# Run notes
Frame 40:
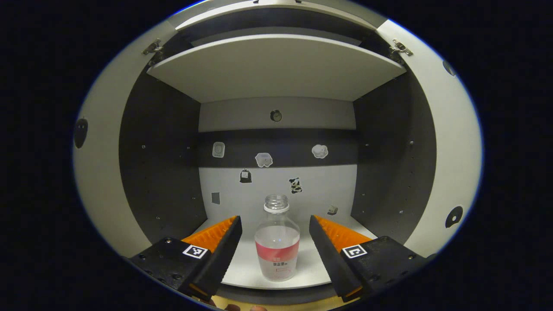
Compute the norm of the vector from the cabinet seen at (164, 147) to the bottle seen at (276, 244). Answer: 28.9 centimeters.
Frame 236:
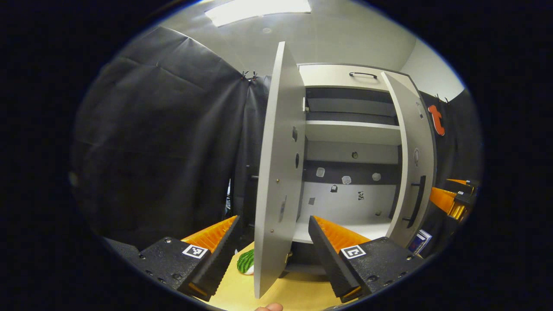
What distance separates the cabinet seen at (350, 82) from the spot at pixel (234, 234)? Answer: 57.5 centimeters.
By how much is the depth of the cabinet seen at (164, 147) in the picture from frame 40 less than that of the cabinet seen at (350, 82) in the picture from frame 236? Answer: 16.1 centimeters.
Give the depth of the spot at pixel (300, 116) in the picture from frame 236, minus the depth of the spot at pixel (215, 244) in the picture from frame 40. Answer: 24.8 centimeters.
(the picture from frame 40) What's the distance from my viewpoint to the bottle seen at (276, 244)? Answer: 13.3 centimeters.
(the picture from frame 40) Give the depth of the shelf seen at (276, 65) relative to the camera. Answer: 20.1 centimeters.
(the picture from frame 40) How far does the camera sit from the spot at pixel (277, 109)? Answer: 36.1 centimeters.
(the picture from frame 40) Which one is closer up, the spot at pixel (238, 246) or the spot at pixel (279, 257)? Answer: The spot at pixel (279, 257).
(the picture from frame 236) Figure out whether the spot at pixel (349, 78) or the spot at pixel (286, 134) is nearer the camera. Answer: The spot at pixel (286, 134).
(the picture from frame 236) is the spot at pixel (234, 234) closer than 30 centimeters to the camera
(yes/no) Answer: Yes.
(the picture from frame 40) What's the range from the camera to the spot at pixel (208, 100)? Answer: 35.0 centimeters.
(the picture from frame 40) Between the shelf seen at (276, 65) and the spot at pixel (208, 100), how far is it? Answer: 25.4 centimeters.
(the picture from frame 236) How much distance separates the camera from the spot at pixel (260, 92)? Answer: 89.1 centimeters.
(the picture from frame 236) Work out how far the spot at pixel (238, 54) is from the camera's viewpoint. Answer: 172.0 centimeters.
